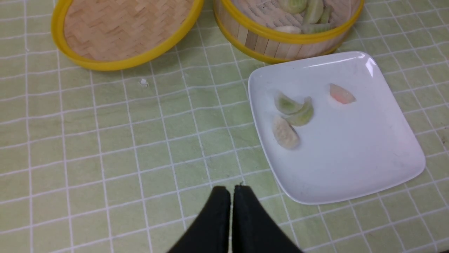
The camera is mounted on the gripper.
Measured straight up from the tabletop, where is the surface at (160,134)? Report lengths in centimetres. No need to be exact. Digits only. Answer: 0
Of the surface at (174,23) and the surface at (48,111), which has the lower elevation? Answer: surface at (48,111)
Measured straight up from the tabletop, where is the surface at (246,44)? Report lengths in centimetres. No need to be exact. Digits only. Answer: 2
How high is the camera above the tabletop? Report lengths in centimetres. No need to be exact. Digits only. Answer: 45
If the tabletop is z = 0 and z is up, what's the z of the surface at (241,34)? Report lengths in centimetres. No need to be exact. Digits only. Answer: 4
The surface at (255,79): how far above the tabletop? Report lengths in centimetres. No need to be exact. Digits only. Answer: 2
